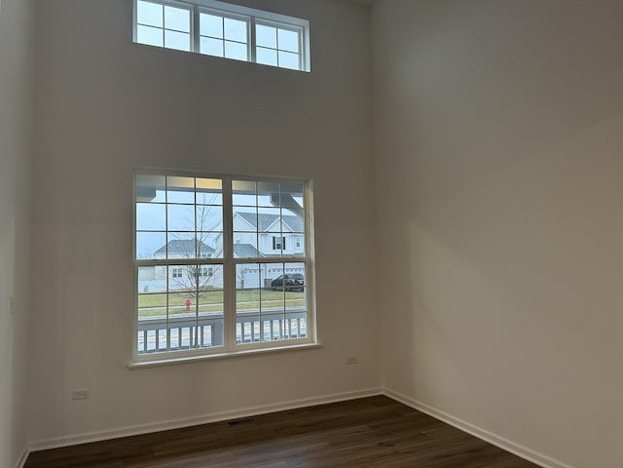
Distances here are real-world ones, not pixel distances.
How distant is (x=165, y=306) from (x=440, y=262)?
2.54 metres

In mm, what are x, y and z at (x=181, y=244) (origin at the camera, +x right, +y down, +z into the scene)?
(-1225, 96, 3879)

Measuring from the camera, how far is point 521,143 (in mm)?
2975

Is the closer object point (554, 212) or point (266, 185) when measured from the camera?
point (554, 212)

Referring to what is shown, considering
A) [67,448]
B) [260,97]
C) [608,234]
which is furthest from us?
[260,97]

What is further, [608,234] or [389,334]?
[389,334]

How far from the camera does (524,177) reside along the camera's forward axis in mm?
2953

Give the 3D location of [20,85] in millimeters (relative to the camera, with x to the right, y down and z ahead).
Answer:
(-2113, -1080, 2992)

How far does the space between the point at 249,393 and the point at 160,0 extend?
3.85m

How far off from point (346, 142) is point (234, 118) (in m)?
1.25

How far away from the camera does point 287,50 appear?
4.46 metres

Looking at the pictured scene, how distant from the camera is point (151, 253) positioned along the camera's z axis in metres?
3.77

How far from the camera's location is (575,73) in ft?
8.58

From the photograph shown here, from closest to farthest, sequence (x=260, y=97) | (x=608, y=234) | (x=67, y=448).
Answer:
(x=608, y=234)
(x=67, y=448)
(x=260, y=97)

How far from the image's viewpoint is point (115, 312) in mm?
3508

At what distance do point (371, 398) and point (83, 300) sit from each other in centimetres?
292

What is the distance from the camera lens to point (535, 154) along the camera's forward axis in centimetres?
287

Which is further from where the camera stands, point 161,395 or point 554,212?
point 161,395

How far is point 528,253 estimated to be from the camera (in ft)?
9.58

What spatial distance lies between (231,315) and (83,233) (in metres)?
1.49

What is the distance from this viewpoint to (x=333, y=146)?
4453 millimetres

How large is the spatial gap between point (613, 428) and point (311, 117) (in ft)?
11.6

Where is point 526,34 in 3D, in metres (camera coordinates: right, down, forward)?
(1.54, -1.43, 2.95)
